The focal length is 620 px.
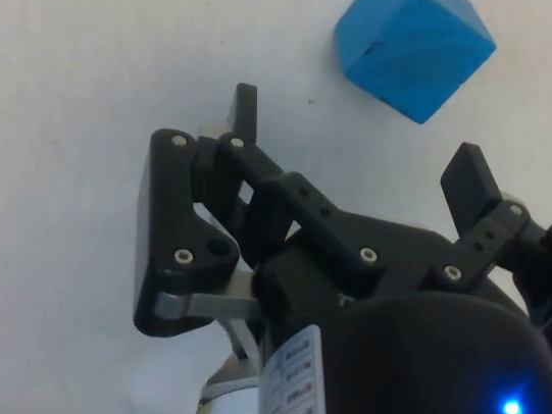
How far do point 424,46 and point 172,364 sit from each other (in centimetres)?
34.6

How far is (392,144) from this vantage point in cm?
36.6

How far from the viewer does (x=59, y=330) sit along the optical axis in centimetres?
47.9

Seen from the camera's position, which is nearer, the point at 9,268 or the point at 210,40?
the point at 210,40

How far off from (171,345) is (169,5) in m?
0.28

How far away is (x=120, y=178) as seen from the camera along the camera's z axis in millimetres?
381

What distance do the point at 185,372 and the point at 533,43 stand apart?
0.36 meters

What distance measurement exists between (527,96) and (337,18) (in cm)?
11.8

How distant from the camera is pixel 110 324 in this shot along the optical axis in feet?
1.56

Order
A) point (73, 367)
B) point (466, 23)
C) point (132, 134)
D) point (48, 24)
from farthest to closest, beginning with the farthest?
point (73, 367) → point (132, 134) → point (48, 24) → point (466, 23)

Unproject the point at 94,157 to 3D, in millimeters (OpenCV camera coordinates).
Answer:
(-108, -29, 370)

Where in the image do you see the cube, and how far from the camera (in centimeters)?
[412, 39], 26.7 centimeters

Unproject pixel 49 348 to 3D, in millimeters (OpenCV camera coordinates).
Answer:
(-178, 111, 492)

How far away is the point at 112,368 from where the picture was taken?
0.51 meters

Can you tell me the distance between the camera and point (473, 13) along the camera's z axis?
0.29m

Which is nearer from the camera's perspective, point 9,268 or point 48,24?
point 48,24

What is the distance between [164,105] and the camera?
34.7 cm

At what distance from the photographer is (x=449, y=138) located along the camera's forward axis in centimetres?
36.4
